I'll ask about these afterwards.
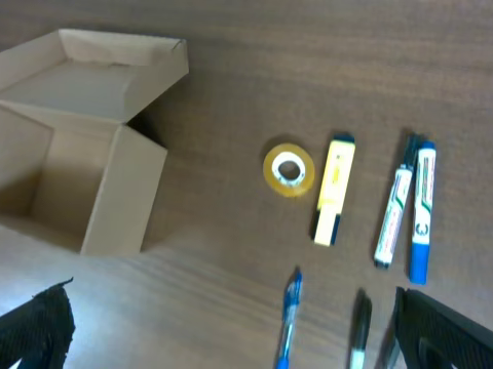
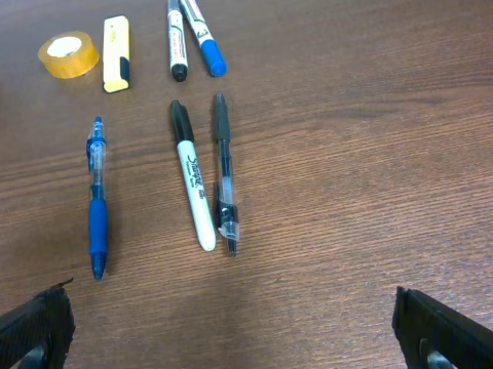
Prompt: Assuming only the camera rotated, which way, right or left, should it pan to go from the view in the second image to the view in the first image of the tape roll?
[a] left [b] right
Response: a

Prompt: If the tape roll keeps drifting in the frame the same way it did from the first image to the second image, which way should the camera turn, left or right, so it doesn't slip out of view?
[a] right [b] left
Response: b

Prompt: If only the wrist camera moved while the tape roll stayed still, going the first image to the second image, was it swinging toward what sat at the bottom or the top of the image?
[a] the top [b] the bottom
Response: b

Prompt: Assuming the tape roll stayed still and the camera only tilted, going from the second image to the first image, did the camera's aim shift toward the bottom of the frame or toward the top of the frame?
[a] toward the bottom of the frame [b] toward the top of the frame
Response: b

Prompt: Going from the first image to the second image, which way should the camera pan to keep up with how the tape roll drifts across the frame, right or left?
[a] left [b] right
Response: a

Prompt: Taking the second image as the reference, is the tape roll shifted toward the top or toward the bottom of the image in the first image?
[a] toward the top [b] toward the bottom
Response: b

